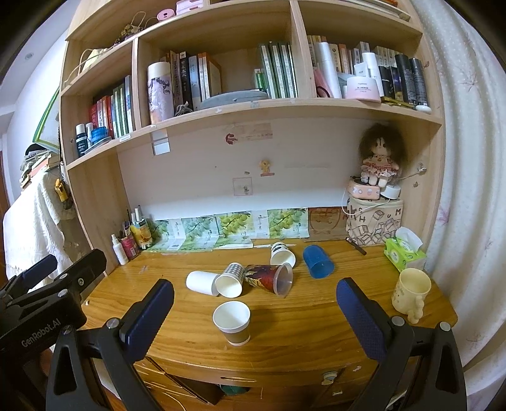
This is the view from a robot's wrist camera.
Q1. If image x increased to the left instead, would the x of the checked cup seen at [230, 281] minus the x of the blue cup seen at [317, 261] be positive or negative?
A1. positive

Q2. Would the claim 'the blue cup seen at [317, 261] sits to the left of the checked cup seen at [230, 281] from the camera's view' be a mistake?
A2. yes

